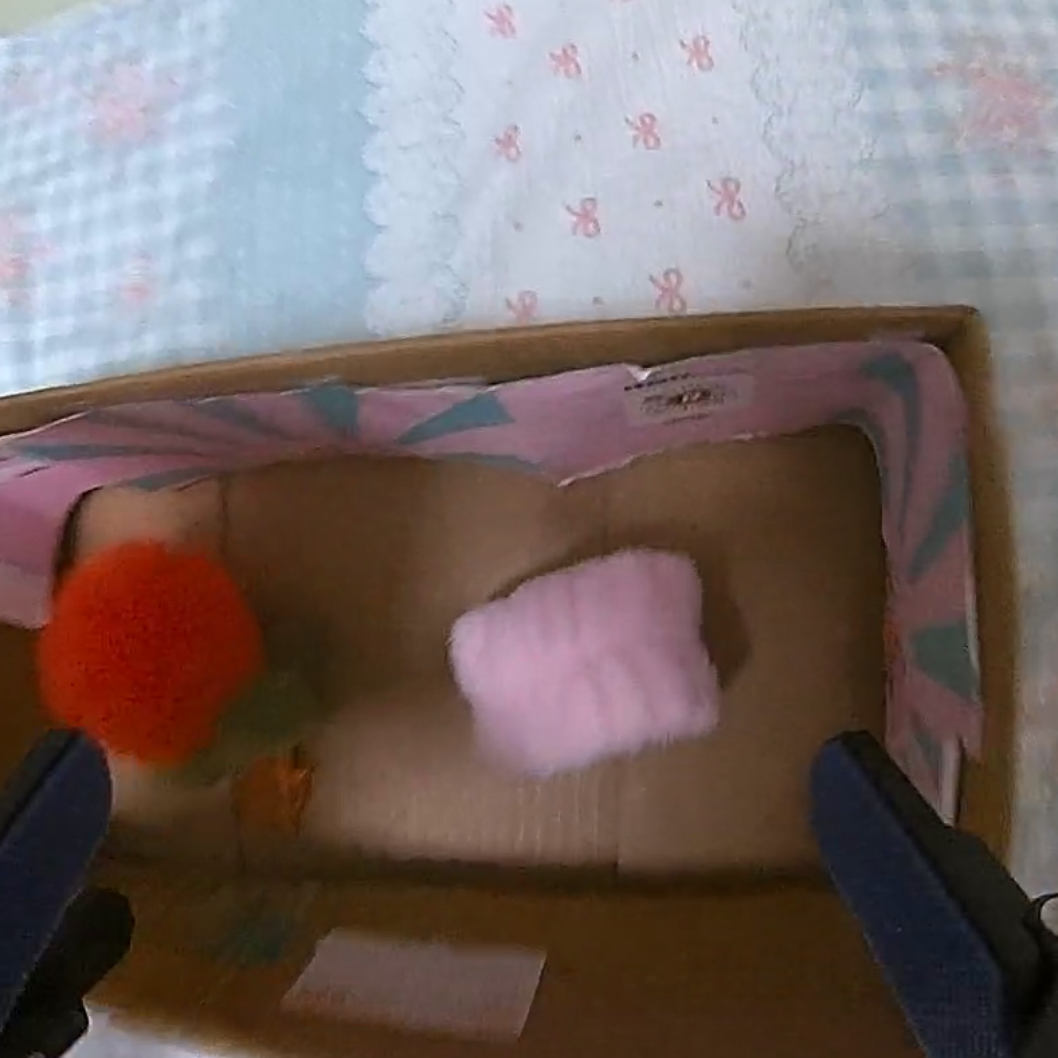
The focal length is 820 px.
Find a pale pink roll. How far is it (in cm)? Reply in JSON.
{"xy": [590, 663], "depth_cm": 19.4}
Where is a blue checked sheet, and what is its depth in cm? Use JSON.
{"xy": [963, 39], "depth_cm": 20.3}
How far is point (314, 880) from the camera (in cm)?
25.0
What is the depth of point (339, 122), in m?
0.277
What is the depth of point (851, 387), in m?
0.166
